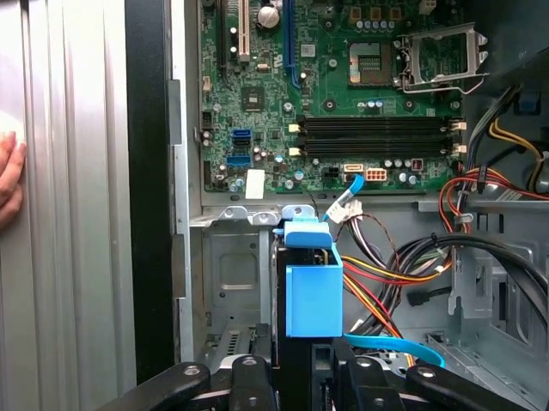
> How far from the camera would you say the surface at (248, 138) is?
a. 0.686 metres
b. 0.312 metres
b
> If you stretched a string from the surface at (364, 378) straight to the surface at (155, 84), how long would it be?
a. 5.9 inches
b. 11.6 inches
a
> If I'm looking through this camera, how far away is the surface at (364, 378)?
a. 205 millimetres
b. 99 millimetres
b
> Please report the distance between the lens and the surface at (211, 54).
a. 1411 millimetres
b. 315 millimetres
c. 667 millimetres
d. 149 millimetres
b
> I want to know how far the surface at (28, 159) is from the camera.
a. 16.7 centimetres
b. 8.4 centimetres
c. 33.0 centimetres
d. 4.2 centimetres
c
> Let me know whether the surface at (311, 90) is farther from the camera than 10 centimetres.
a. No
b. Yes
b
